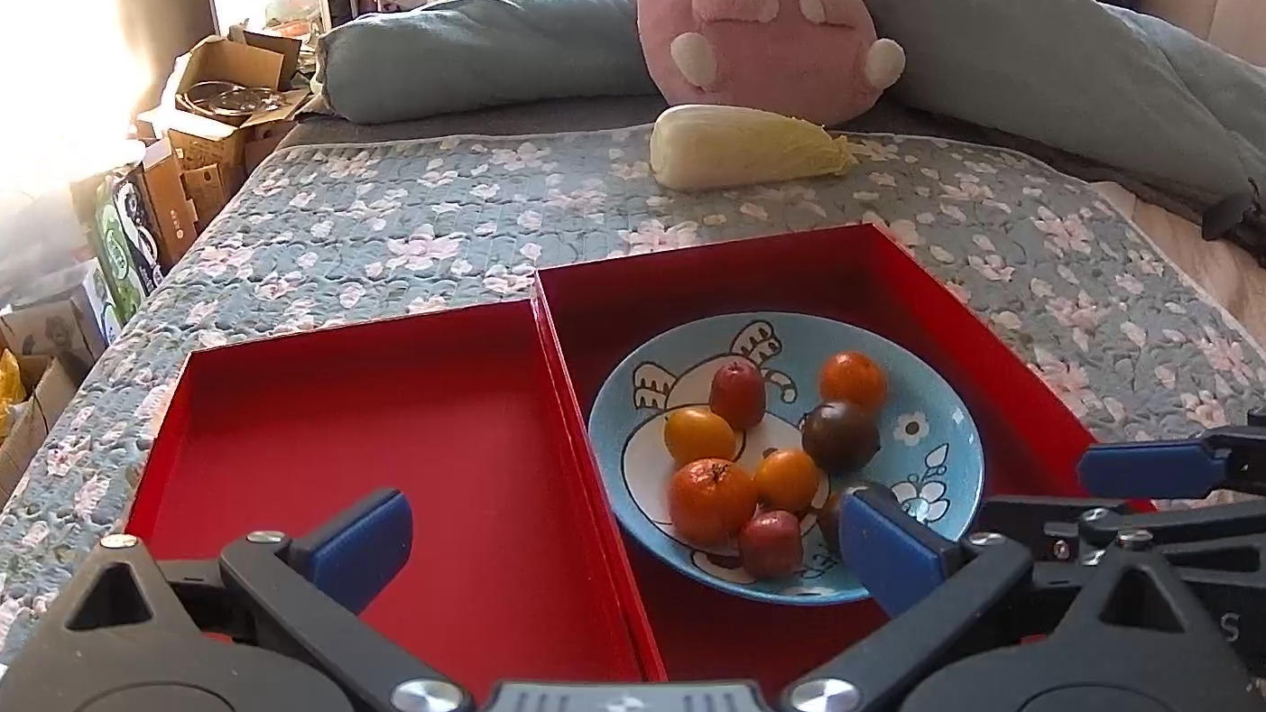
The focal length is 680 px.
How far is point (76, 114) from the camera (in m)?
1.243
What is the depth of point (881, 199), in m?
0.614
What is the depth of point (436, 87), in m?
0.802
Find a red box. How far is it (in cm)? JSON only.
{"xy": [464, 410], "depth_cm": 38.8}
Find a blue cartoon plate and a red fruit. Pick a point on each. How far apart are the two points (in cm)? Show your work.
Blue cartoon plate: pixel (930, 463), depth ≈ 32.9 cm
Red fruit: pixel (740, 389), depth ≈ 35.6 cm
Difference across the image ≈ 10.8 cm
Depth difference = 35.6 − 32.9 = 2.7 cm
Total distance = √(difference across the image² + depth difference²) = √(10.8² + 2.7²) = 11.1 cm
